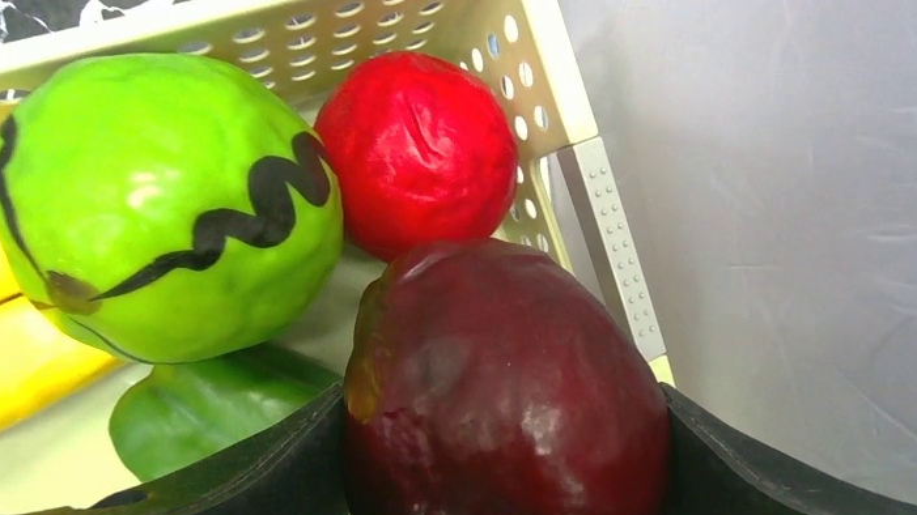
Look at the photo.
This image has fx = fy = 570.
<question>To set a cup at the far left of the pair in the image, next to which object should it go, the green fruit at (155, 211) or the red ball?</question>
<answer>the green fruit</answer>
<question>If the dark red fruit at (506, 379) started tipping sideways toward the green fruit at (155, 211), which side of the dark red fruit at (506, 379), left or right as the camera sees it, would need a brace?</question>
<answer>left</answer>
